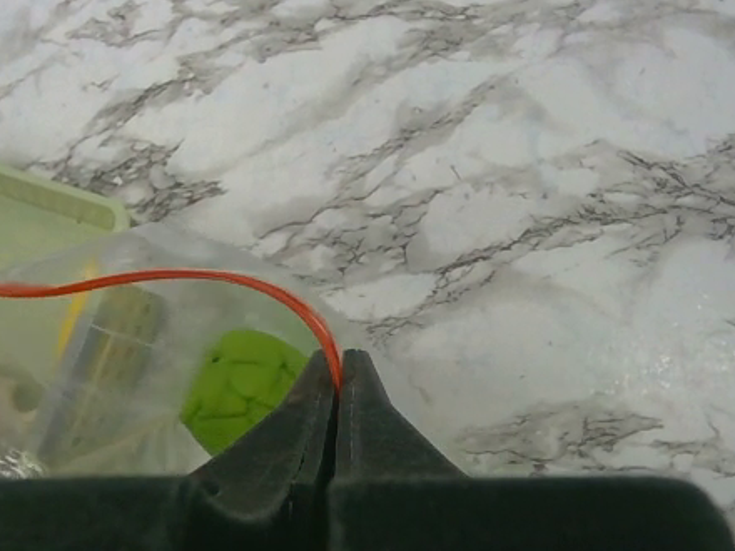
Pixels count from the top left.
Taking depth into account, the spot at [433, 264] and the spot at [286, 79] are 18 cm apart.
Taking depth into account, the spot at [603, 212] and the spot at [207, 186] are 26 cm apart.
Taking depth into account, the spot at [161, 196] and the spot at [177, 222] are 3 cm apart.
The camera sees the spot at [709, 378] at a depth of 34 cm.
